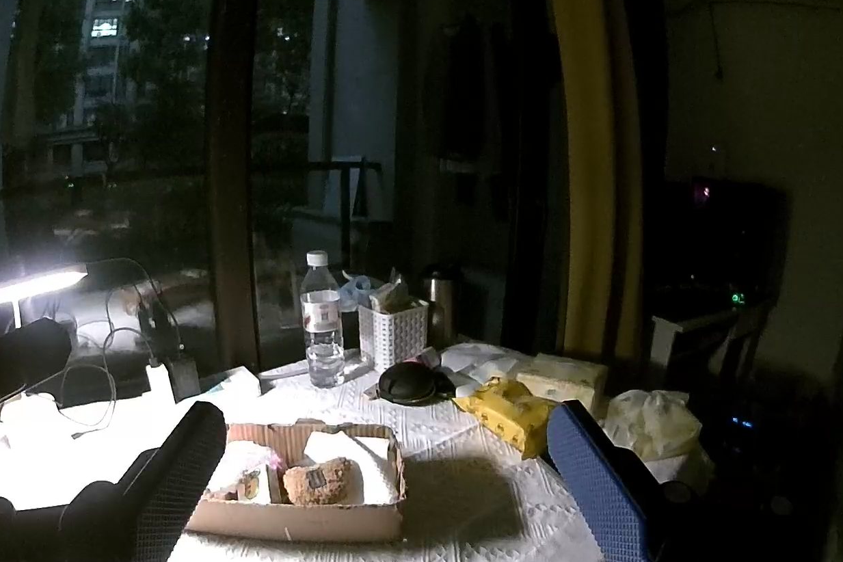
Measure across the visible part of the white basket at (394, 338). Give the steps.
Real size ≈ 11.9 cm
Opposite edges: (360, 339), (426, 334)
Apparent size = sqrt((426 - 360)^2 + (339 - 334)^2) = 66 px
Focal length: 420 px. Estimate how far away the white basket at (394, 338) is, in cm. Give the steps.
Depth = focal length * real size / apparent size = 420 * 11.9 / 66 = 75.7 cm
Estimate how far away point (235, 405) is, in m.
0.61
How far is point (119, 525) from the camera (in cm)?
6.0
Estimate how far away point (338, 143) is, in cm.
79.7
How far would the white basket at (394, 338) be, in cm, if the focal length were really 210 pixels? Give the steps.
Depth = focal length * real size / apparent size = 210 * 11.9 / 66 = 37.9 cm
